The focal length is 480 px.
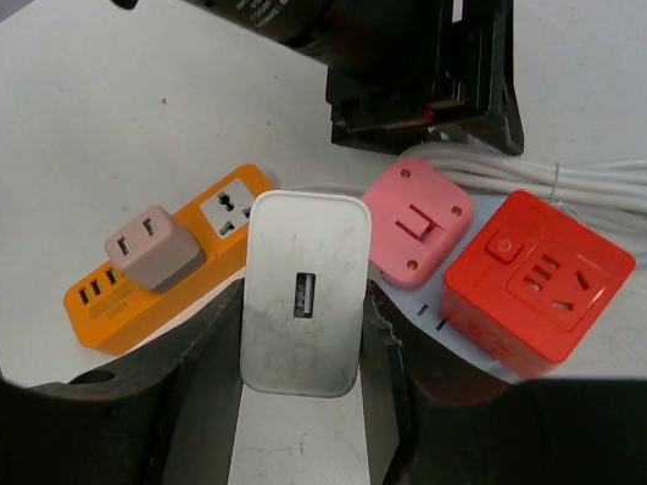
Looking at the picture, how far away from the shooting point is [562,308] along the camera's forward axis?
0.193m

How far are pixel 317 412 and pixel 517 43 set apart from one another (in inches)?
11.94

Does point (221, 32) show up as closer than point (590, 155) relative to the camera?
No

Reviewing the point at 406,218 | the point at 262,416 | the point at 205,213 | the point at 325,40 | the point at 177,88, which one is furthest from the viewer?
the point at 177,88

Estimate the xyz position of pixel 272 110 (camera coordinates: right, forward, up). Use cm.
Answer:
(-4.1, 38.4, 10.7)

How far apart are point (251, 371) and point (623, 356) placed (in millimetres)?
230

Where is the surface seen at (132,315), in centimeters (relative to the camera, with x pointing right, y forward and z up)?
(-12.1, 30.2, -4.6)

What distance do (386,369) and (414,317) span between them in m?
0.189

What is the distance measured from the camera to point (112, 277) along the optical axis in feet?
1.046

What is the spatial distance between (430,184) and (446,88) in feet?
0.218

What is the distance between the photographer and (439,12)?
220 millimetres

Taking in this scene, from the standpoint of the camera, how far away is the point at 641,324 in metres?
0.264

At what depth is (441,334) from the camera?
258 millimetres

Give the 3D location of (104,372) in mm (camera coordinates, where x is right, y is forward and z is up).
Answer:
(-36, 78, -21)

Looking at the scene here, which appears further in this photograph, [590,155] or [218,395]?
[590,155]

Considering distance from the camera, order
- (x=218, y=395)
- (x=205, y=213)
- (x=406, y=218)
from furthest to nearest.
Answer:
(x=205, y=213) → (x=406, y=218) → (x=218, y=395)

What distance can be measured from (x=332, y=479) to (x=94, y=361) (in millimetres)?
182

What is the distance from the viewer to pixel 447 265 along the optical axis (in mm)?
273

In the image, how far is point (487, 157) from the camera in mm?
296

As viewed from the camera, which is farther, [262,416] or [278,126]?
[278,126]

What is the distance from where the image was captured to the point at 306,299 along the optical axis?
0.408ft

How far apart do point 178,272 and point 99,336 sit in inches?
2.69

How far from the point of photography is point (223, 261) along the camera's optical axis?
12.04 inches
